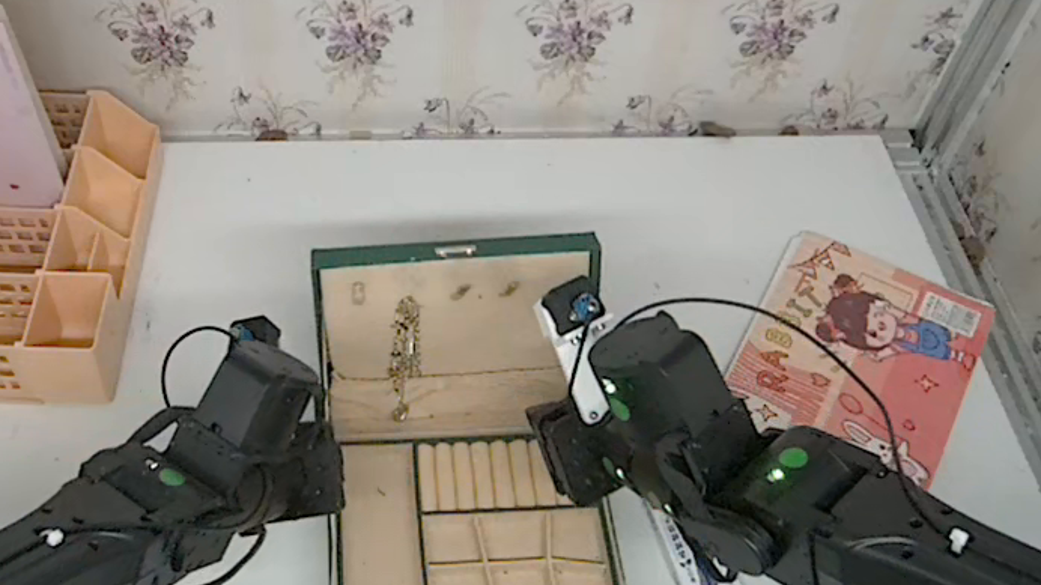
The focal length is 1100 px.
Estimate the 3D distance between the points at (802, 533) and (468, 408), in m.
0.401
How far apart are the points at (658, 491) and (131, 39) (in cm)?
76.9
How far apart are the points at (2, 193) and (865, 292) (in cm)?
84.9
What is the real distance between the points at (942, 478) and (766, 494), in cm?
48.0
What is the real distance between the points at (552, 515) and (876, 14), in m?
0.666
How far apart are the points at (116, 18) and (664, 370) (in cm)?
76.7
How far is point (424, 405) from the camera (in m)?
0.923
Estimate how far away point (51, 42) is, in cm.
119.6
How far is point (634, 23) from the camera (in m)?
1.176
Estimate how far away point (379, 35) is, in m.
1.181
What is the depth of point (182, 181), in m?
1.198
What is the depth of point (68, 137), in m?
1.099
